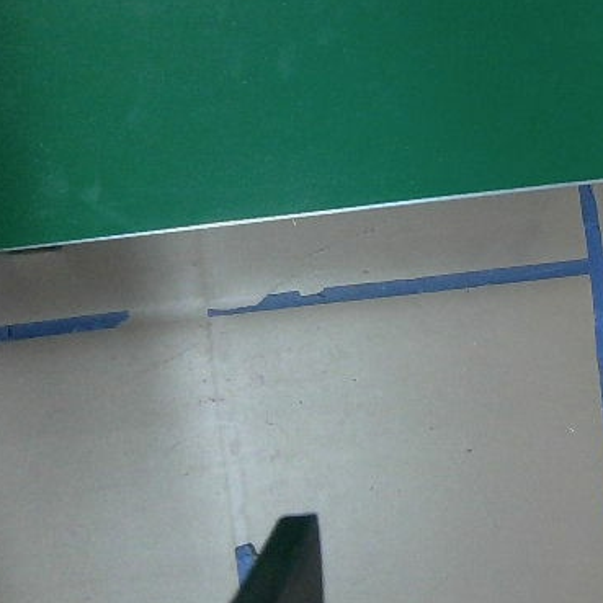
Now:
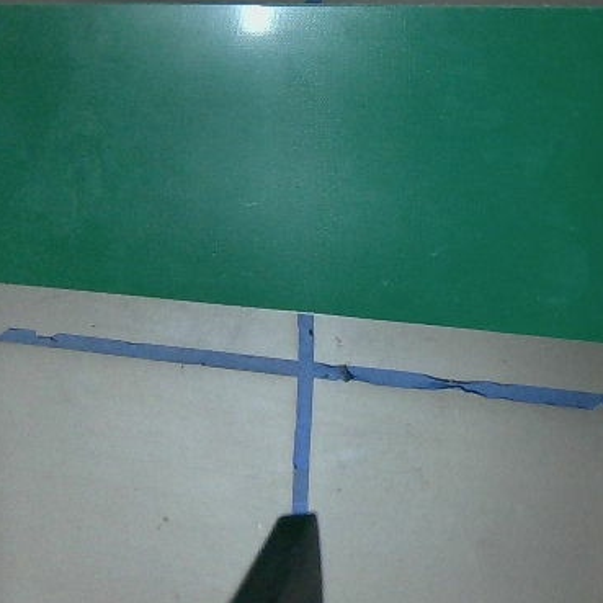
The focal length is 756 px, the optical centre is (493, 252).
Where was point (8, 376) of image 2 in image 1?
[272, 346]
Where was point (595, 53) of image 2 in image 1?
out of view
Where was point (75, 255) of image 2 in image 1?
[422, 163]
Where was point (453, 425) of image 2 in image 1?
out of view
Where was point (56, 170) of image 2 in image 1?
[388, 86]
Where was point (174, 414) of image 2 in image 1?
[465, 340]
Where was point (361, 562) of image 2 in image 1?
out of view
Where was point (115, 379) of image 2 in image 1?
[396, 321]
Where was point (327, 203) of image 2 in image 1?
out of view
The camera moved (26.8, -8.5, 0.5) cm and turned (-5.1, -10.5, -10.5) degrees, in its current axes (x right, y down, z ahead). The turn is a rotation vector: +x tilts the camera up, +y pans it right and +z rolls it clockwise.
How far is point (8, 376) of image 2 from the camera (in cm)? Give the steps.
In image 1: (272, 346)
Lens distortion: small
With the camera's turn undone = (272, 346) rotated by (5.1, 10.5, 10.5) degrees = (410, 249)
Disparity in x = 410 - 8 = 402 px
Pixels from centre = 410 - 493 = -83 px
Depth = (focal length × move right - pixels from centre × move ahead) / disparity = (756 × 26.8 - (-83) × 0.5) / 402 = (20260.8 - (-41.5)) / 402 = 20302.3 / 402 = 50.5 cm
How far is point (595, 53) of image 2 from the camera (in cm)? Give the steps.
In image 1: out of view, so can't triangulate
Depth by eye ≈ 33.7 cm
